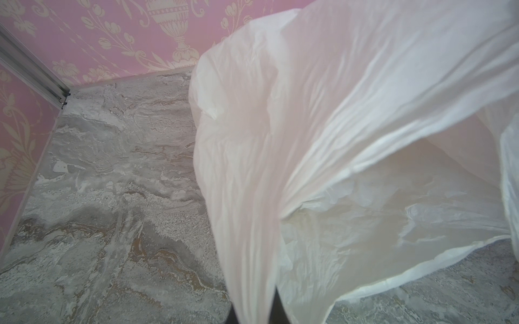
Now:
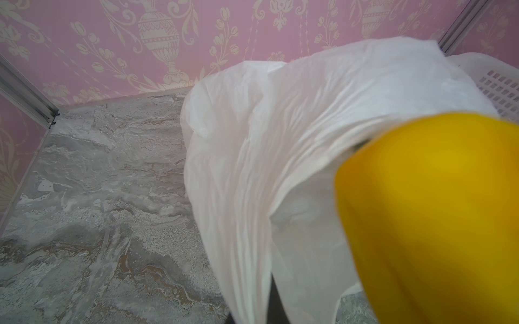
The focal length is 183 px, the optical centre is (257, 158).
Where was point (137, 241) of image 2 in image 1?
[150, 225]
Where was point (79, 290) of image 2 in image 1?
[96, 270]
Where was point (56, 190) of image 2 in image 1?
[70, 171]
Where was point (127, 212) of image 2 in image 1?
[139, 196]
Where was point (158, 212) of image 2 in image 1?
[170, 196]
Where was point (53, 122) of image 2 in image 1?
[65, 102]
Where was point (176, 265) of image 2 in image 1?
[188, 250]
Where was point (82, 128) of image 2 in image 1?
[92, 109]
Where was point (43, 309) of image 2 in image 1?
[63, 286]
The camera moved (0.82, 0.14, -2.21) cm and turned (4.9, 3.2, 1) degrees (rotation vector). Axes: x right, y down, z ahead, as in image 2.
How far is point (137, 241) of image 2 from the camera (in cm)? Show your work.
Match in image 1: (150, 225)
Lens distortion: small, but non-square pixels can throw off triangulation
Depth ≈ 28.0 cm
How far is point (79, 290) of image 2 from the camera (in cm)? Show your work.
Match in image 1: (96, 270)
Lens distortion: small, but non-square pixels can throw off triangulation
Depth ≈ 24.7 cm
